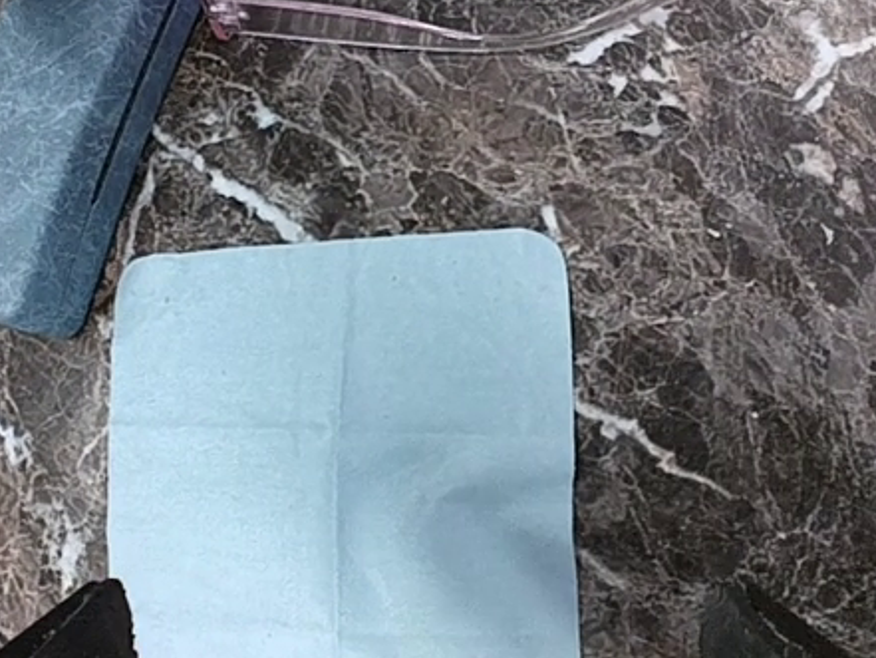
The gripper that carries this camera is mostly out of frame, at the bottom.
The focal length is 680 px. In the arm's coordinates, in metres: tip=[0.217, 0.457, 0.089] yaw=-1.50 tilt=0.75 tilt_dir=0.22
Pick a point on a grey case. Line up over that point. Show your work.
Grey case: pixel (32, 173)
Going straight down, the gripper lands at: (458, 572)
Error right in the image ~ -0.118 m
Error up in the image ~ 0.106 m
Image right, in the arm's axes = (cos(yaw), sin(yaw)) = (cos(-1.50), sin(-1.50)) = (0.071, -0.997)
Image up, in the arm's axes = (-sin(yaw), cos(yaw)) = (0.997, 0.071)
Move = error right * image right + error up * image up = -0.118 * (0.071, -0.997) + 0.106 * (0.997, 0.071) = (0.097, 0.125) m
Target = tip + move = (0.217, 0.457) + (0.097, 0.125) = (0.314, 0.582) m
Length of the move = sqrt(0.097**2 + 0.125**2) = 0.158 m
Lined up to begin with (within 0.02 m)? 0.158 >= 0.02, so no
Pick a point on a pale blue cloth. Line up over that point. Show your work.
Pale blue cloth: pixel (342, 414)
Going straight down, the gripper lands at: (458, 572)
Error right in the image ~ -0.030 m
Error up in the image ~ 0.041 m
Image right, in the arm's axes = (cos(yaw), sin(yaw)) = (cos(-1.50), sin(-1.50)) = (0.071, -0.997)
Image up, in the arm's axes = (-sin(yaw), cos(yaw)) = (0.997, 0.071)
Move = error right * image right + error up * image up = -0.030 * (0.071, -0.997) + 0.041 * (0.997, 0.071) = (0.039, 0.033) m
Target = tip + move = (0.217, 0.457) + (0.039, 0.033) = (0.256, 0.490) m
Length of the move = sqrt(0.039**2 + 0.033**2) = 0.051 m
Lined up to begin with (within 0.02 m)? 0.051 >= 0.02, so no
